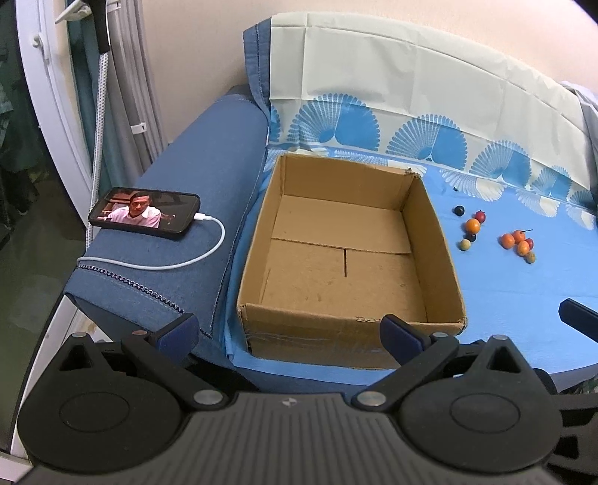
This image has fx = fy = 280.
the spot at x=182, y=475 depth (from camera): 3.4 centimeters
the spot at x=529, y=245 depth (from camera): 50.1 centimeters
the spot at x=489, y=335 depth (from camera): 39.3 centimeters
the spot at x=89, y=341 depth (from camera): 7.7 centimeters
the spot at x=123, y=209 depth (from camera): 32.5 centimeters
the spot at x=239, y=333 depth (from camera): 38.0 centimeters
